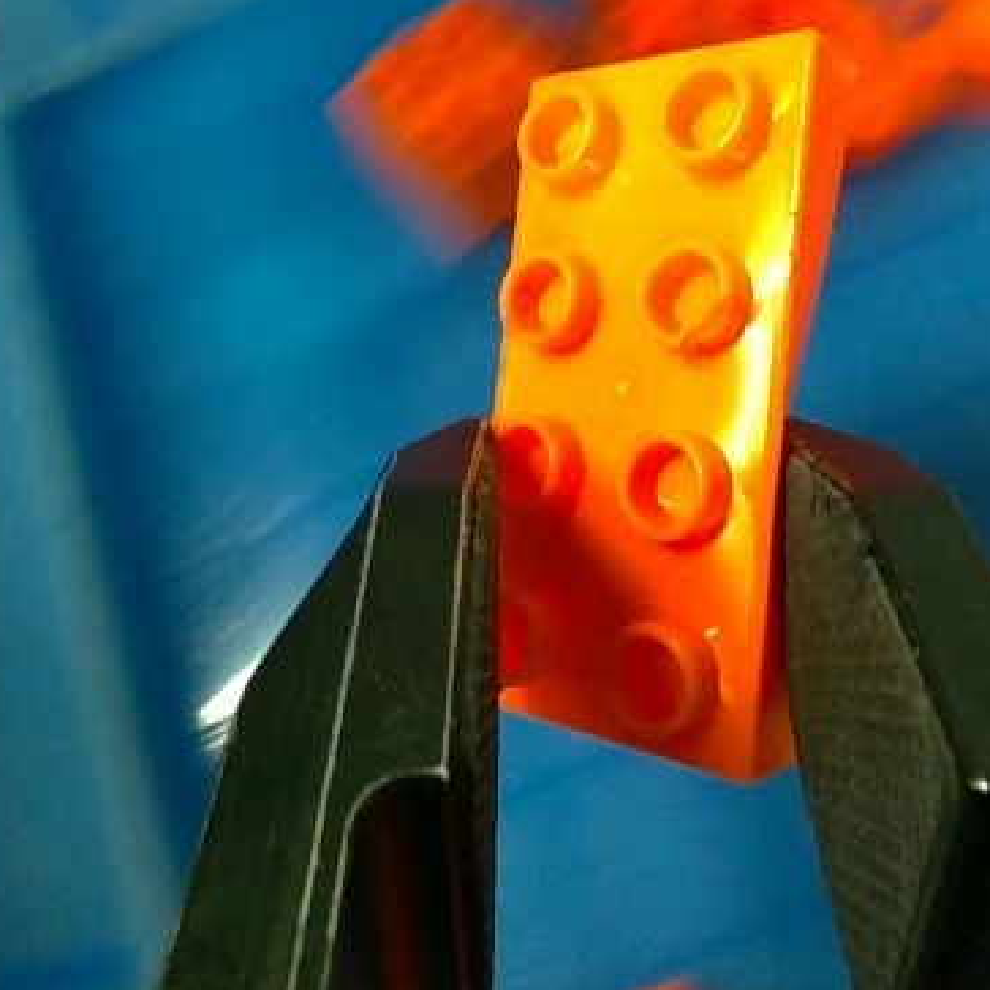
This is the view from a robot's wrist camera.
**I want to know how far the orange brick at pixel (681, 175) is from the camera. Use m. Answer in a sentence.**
The orange brick at pixel (681, 175) has a depth from the camera of 0.096 metres.

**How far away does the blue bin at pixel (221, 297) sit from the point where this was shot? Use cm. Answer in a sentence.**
The blue bin at pixel (221, 297) has a depth from the camera of 18.0 centimetres.

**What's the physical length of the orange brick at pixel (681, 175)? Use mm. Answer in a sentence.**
Taking its longest dimension, the orange brick at pixel (681, 175) measures about 61 millimetres.

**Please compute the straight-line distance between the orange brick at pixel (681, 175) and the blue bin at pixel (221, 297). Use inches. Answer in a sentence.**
The orange brick at pixel (681, 175) and the blue bin at pixel (221, 297) sit about 4.1 inches from each other.

